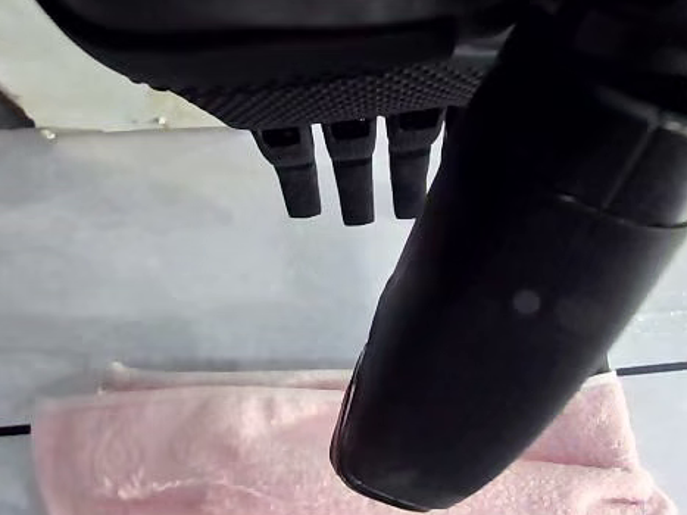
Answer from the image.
Tell me how far it is between the spot at <639, 355> and the spot at <21, 283>. Use cm. Number only.
46
Report the point-to-point distance between the spot at <417, 414> and the spot at <133, 168>. Use cm. Number only.
37
please estimate depth for the spot at <0, 193>
Use cm. Number only.
36
